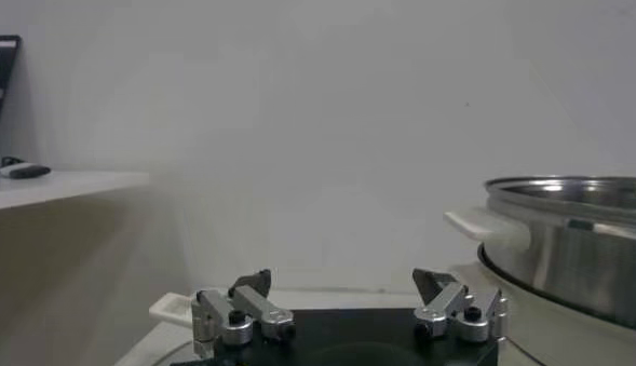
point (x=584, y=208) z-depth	0.223 m
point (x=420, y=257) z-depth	0.618 m
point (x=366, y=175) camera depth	0.609 m
